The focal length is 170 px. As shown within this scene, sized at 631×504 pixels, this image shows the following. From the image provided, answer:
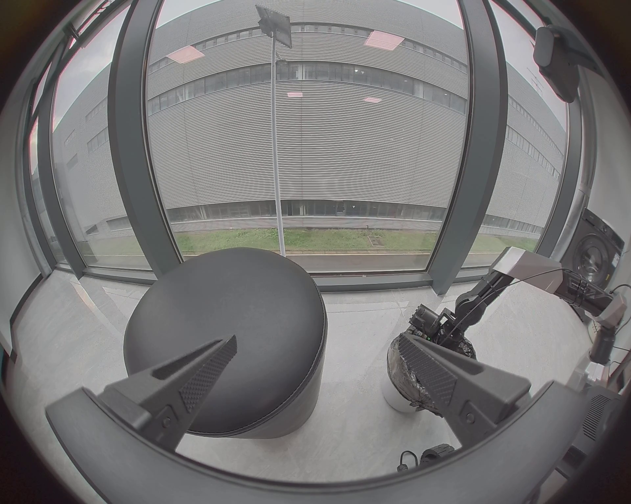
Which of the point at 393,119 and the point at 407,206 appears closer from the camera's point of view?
the point at 393,119

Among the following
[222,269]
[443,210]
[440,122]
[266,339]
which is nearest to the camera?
[266,339]

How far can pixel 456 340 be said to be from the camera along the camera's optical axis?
1.098ft

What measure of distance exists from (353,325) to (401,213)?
1.737 feet

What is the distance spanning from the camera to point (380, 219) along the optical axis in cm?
71.6

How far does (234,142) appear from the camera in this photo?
0.514 metres

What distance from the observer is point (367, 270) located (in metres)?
0.869

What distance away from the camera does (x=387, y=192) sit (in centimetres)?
65.0

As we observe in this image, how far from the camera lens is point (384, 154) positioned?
56.5cm

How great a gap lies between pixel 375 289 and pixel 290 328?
0.737 meters

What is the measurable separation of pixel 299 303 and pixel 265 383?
4.05 inches

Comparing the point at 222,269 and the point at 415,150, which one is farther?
the point at 415,150

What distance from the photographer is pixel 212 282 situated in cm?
23.2

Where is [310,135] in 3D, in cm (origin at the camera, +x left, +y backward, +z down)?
(2.1, -52.4, -41.3)

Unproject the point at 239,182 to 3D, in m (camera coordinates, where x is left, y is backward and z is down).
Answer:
(0.300, -0.601, -0.274)

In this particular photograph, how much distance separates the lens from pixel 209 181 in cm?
58.5

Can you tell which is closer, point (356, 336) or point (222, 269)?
point (222, 269)

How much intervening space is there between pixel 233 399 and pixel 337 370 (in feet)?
1.623

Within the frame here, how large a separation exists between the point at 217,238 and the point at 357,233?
2.113ft

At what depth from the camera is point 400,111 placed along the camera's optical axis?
1.539ft

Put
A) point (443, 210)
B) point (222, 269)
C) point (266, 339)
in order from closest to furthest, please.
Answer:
point (266, 339) < point (222, 269) < point (443, 210)

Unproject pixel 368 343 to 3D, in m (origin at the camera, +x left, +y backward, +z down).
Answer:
(-0.198, -0.594, 0.348)

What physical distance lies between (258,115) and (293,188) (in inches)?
11.65
